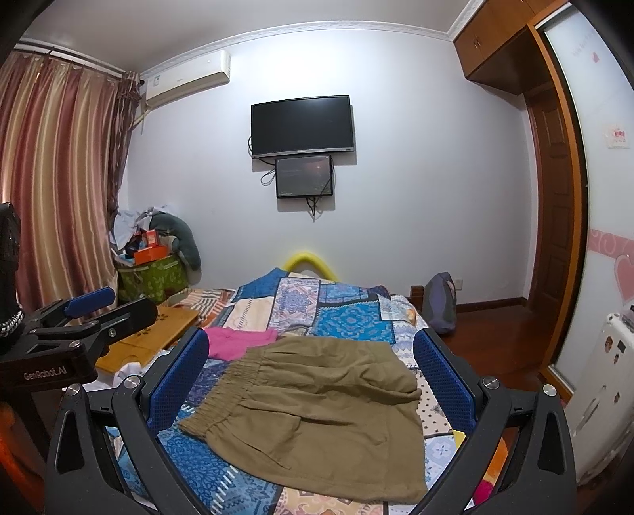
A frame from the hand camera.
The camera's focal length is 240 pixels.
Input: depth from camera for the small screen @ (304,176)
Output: The small screen @ (304,176) sits about 159.0 cm away.
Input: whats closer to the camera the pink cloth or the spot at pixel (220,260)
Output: That's the pink cloth.
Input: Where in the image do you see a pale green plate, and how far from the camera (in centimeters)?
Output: No pale green plate in view, so I can't say.
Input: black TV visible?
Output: yes
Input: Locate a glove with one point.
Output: I can't see the glove here.
